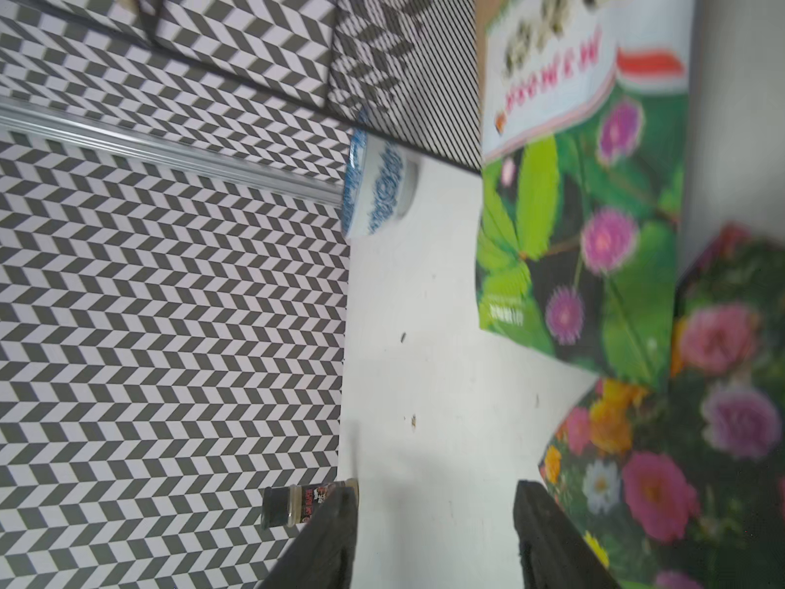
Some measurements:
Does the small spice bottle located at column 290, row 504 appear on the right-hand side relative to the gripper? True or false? false
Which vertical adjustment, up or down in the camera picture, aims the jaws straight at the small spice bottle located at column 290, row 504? down
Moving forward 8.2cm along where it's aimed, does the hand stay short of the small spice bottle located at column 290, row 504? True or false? true
